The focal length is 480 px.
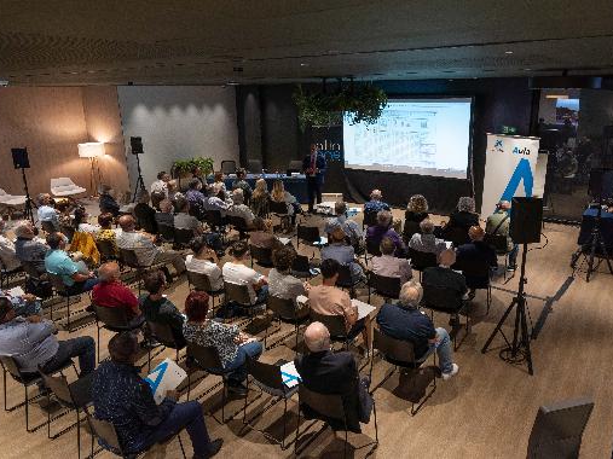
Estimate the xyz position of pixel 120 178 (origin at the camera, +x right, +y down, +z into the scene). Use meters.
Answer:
(-5.55, -1.53, 14.30)

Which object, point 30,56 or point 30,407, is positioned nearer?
point 30,56

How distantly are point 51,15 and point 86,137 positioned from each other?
1400cm

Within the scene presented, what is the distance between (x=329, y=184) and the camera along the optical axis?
46.6ft

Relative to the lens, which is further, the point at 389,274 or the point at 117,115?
the point at 117,115

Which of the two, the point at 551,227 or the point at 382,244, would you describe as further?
the point at 551,227

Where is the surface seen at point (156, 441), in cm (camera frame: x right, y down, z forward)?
(-113, 160, 361)

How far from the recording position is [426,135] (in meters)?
11.8

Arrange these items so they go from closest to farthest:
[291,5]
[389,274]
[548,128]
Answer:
[291,5] → [389,274] → [548,128]

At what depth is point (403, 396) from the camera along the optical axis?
489 cm

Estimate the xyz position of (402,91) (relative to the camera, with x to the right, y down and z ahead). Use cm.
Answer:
(241, -349, 1205)

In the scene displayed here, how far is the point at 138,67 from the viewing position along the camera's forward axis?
216 inches

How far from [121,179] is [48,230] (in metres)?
6.13

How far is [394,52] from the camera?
14.3ft

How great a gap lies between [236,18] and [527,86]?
9697 mm

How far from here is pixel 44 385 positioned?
488 cm

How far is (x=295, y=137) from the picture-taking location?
14704 millimetres

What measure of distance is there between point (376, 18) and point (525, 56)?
318 cm

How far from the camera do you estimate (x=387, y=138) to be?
41.1 ft

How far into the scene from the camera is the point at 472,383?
16.7ft

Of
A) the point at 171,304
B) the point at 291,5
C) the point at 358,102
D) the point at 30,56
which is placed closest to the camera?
the point at 291,5

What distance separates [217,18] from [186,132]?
1326 centimetres

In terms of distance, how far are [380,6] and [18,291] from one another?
5.46 metres
